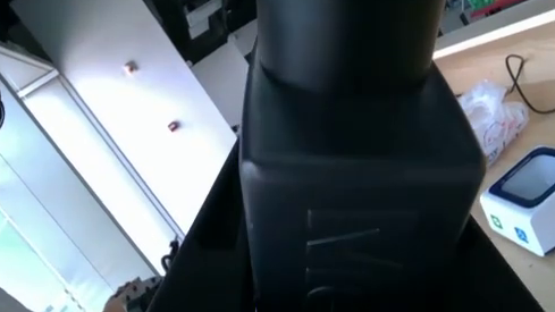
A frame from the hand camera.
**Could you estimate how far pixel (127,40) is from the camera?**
The range from the camera to pixel (127,40) is 3.483 m.

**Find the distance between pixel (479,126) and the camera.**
Pixel (479,126) is at a depth of 0.679 m.

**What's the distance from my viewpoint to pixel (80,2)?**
The camera sees pixel (80,2) at a depth of 3.403 m.

